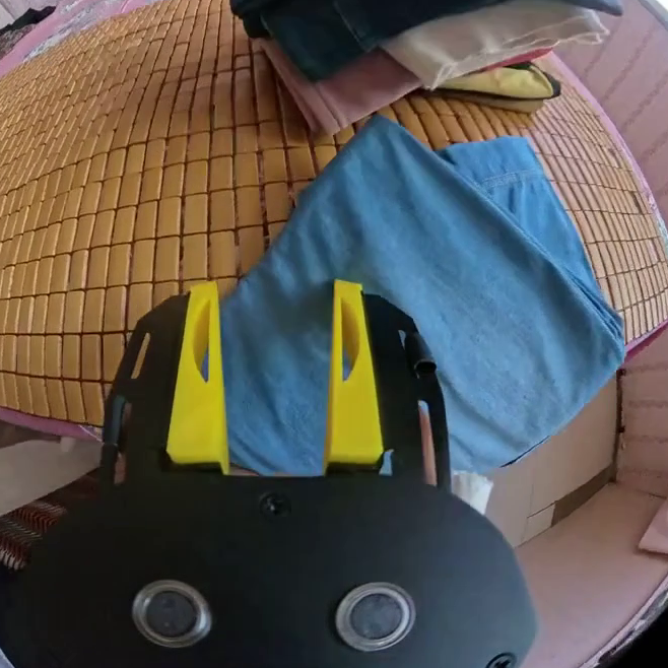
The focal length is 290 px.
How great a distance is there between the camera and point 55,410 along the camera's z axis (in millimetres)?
165

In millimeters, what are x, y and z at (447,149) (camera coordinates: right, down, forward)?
(95, -136, 185)

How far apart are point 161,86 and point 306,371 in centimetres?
36.5

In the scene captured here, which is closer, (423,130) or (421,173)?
(421,173)

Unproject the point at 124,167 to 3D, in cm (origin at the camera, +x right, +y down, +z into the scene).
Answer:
(-20.0, -15.8, 19.2)

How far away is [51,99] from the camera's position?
0.621 feet

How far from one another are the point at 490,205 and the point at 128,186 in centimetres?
30.0

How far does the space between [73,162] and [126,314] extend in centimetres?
20.8

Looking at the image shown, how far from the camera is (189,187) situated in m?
0.197

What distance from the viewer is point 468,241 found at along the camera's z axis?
0.560ft

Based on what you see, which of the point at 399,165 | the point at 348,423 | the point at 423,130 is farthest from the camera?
the point at 423,130

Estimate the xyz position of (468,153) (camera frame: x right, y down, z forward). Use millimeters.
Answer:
(113, -133, 185)

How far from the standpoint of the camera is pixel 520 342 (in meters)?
0.178

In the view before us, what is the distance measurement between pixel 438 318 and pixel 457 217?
6.6cm

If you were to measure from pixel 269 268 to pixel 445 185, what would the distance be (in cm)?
13.0

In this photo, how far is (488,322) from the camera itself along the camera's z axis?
0.176m

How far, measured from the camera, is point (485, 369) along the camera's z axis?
17.7 centimetres

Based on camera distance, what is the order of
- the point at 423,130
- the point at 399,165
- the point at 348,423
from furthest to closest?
1. the point at 423,130
2. the point at 399,165
3. the point at 348,423

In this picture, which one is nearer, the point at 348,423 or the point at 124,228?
the point at 348,423

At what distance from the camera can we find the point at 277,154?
8.25 inches

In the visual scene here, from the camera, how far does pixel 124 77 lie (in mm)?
207

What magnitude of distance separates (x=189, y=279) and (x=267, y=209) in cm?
8.2

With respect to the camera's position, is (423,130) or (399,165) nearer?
(399,165)
